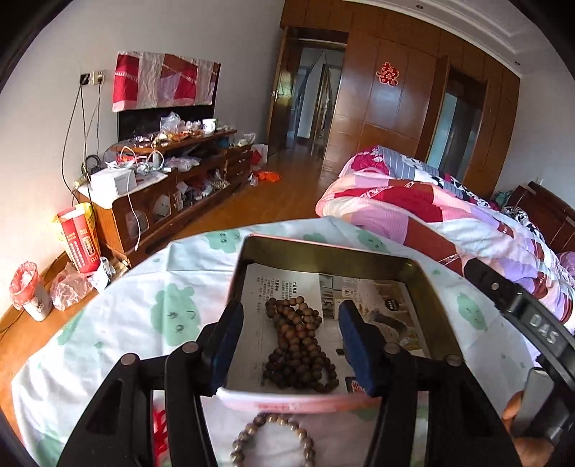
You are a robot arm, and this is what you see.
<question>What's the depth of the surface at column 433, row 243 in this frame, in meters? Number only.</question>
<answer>0.456</answer>
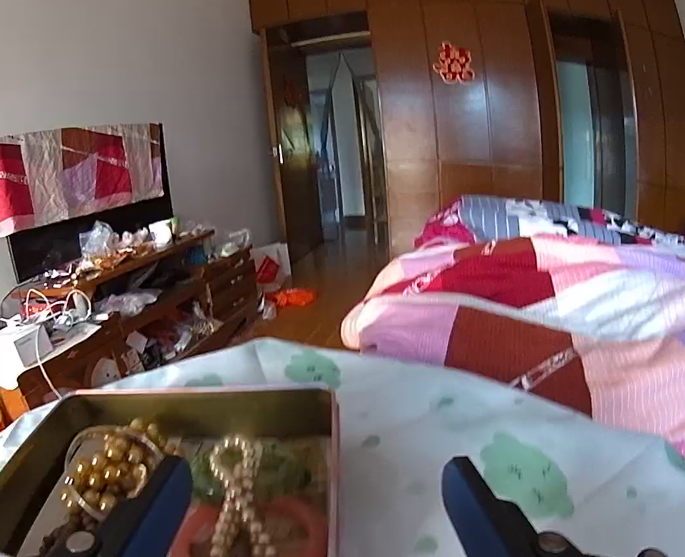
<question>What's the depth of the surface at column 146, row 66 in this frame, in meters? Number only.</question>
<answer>1.778</answer>
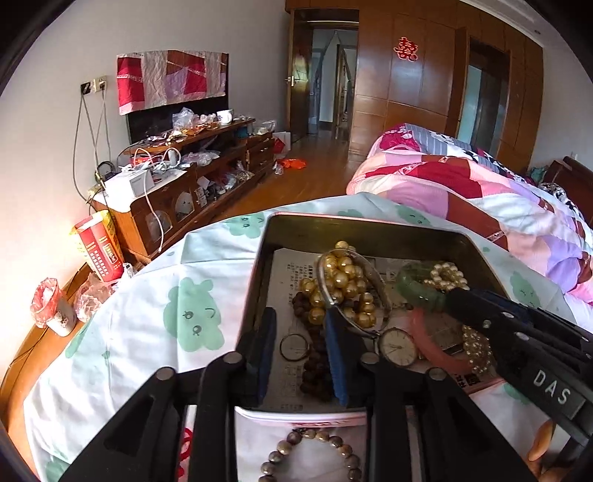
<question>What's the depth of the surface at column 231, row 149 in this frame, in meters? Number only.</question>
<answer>1.357</answer>
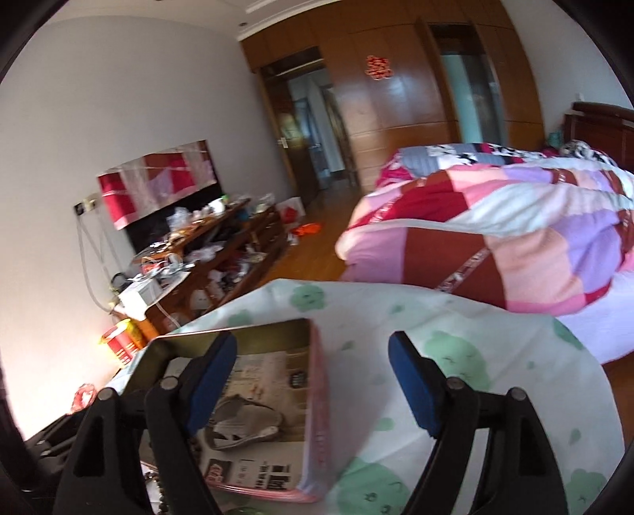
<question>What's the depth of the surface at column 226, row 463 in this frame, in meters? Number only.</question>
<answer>0.139</answer>
